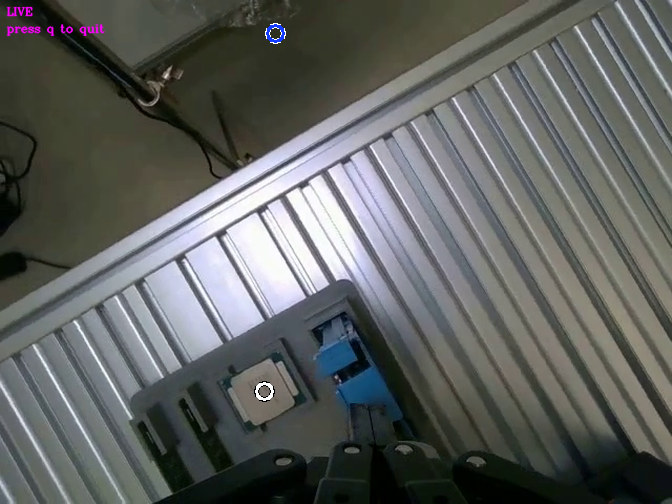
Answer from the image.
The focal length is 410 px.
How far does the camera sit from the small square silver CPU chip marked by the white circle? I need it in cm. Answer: 31.4
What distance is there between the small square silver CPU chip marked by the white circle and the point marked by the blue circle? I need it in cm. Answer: 115.5
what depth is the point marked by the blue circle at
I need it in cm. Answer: 118.6
